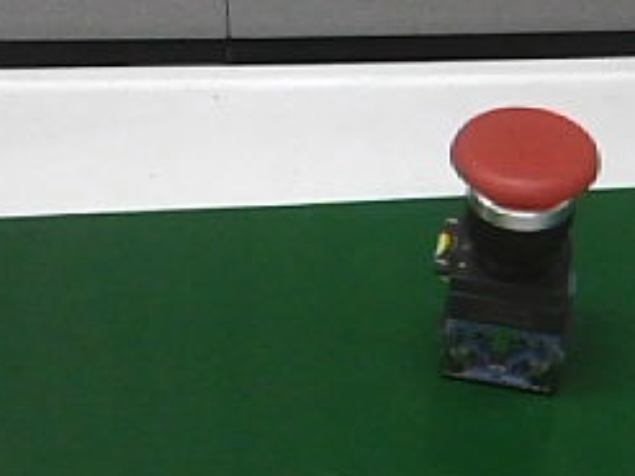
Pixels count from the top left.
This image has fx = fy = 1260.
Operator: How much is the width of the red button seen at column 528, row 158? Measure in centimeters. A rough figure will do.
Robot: 4
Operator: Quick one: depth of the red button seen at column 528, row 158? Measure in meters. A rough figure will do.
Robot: 0.32
